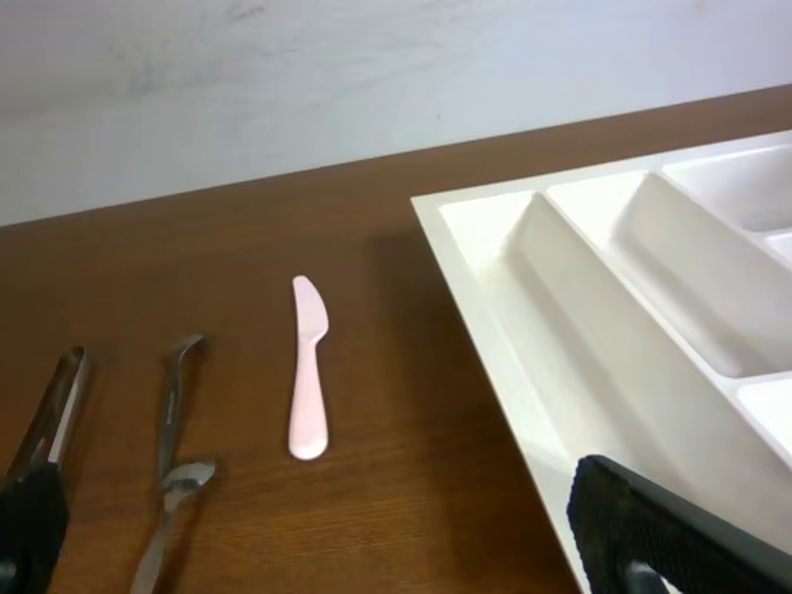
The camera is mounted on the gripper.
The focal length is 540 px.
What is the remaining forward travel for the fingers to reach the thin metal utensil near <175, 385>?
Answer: It's 22.2 cm.
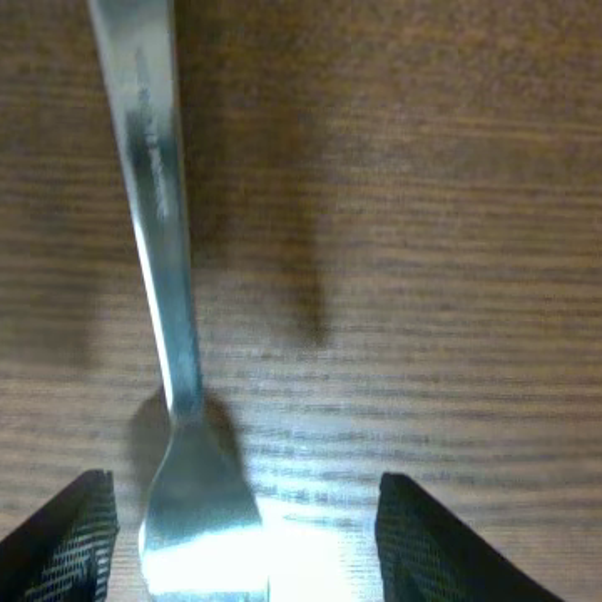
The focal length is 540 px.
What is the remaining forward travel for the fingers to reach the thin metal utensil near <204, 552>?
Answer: It's 1.0 cm.
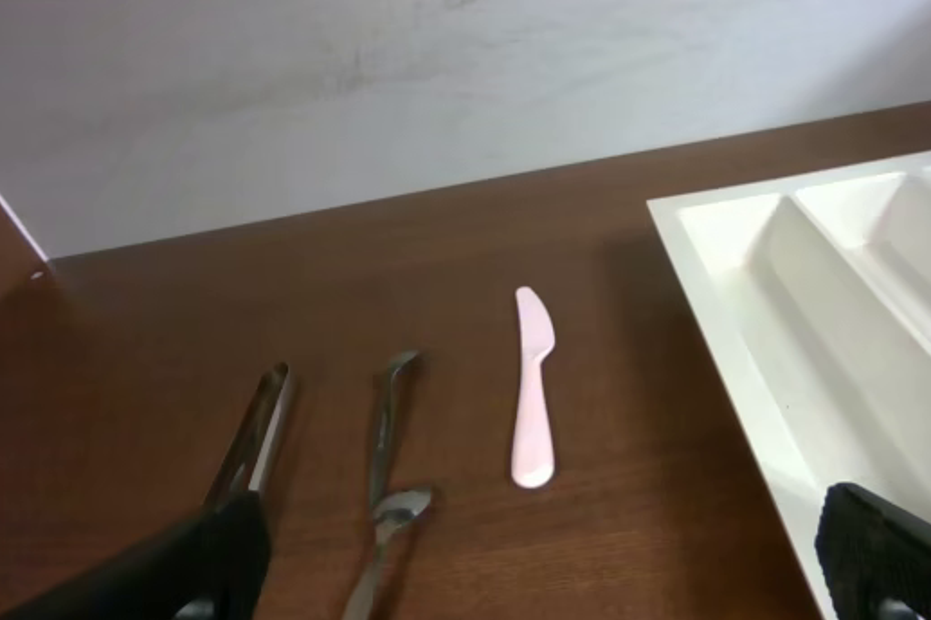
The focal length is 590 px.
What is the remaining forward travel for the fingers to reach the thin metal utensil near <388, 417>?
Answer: It's 21.3 cm.
